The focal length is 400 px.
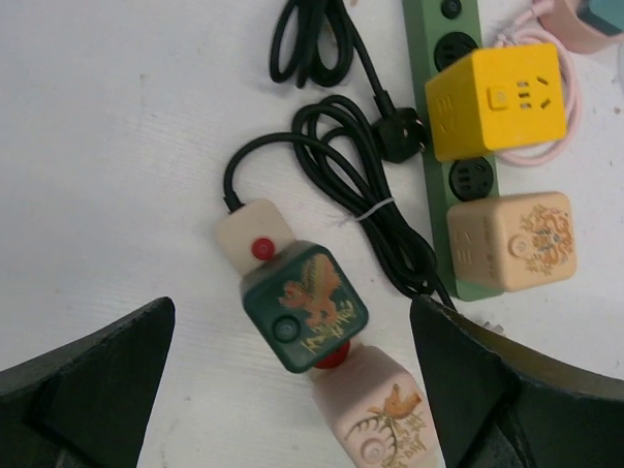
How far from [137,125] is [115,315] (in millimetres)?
134

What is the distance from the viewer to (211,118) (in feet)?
0.949

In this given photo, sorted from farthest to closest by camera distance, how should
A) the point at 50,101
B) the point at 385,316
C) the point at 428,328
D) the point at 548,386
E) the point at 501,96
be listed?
1. the point at 385,316
2. the point at 50,101
3. the point at 501,96
4. the point at 428,328
5. the point at 548,386

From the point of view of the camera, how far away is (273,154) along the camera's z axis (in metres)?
0.299

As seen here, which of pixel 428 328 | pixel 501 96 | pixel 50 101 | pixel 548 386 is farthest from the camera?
pixel 50 101

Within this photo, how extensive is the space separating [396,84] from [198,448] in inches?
12.49

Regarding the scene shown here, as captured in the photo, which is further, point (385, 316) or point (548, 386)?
point (385, 316)

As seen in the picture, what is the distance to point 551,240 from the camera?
0.804 ft

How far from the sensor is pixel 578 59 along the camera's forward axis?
0.344 metres

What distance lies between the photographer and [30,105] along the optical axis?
26.7cm

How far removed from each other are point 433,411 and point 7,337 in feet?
0.936

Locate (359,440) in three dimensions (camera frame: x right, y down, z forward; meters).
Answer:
(0.027, 0.117, 0.226)

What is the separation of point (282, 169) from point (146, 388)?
205 millimetres

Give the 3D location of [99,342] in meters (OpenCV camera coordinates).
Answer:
(-0.052, 0.027, 0.099)

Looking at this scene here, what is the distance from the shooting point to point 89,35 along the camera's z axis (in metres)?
0.271

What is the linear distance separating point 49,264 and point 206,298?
0.107m

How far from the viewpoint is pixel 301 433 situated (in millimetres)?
315

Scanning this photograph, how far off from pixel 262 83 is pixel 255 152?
51 mm

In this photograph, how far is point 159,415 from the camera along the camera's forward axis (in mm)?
293

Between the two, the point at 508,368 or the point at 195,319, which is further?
the point at 195,319

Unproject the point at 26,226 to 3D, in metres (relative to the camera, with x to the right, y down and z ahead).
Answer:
(-0.192, -0.005, 0.270)

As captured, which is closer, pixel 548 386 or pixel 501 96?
pixel 548 386

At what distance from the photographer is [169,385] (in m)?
0.293
